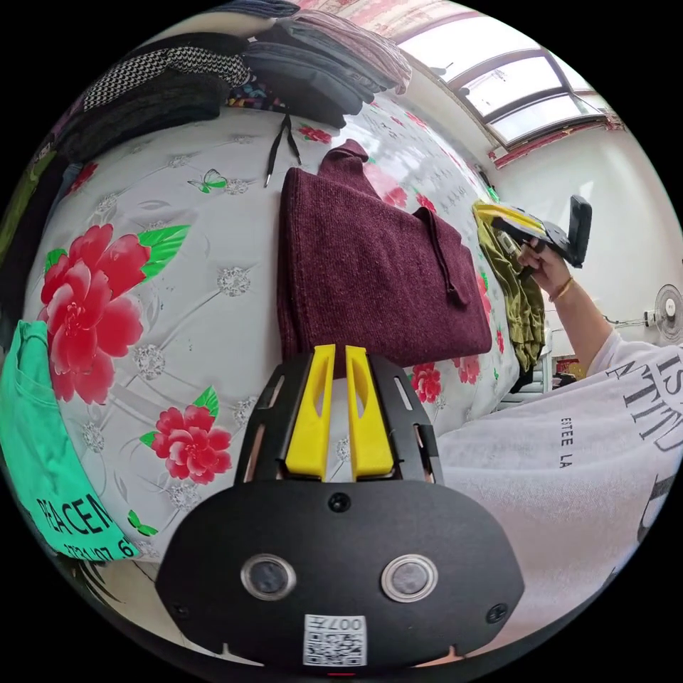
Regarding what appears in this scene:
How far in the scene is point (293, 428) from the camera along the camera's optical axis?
7.2cm

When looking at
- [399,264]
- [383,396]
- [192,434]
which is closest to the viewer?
[383,396]

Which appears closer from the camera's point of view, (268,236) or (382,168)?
(268,236)

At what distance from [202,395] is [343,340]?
148mm

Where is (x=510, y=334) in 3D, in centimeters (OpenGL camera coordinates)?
(62.7, 4.7, -59.2)

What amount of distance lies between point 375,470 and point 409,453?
0.014 m

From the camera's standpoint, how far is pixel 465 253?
1.365 feet

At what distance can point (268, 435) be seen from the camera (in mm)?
68

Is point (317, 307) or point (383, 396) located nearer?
point (383, 396)

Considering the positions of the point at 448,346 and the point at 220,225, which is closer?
the point at 220,225

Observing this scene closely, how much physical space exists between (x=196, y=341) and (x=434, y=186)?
0.750 meters

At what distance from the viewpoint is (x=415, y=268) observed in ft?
0.960

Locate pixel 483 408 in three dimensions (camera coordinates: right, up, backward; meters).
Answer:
(0.346, -0.153, -0.407)

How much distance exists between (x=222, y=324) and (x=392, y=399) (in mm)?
171

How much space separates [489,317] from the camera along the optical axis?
49.5 cm

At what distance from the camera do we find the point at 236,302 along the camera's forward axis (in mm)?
182

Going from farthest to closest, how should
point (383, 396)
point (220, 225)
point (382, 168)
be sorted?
point (382, 168) → point (220, 225) → point (383, 396)

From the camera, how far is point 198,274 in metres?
0.163

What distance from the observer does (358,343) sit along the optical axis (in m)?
0.206

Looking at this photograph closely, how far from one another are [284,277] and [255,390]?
0.117m

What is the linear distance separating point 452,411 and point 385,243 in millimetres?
314

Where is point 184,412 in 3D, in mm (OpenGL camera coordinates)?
(-147, -61, -144)

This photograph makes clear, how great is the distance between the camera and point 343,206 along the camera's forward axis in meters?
0.233
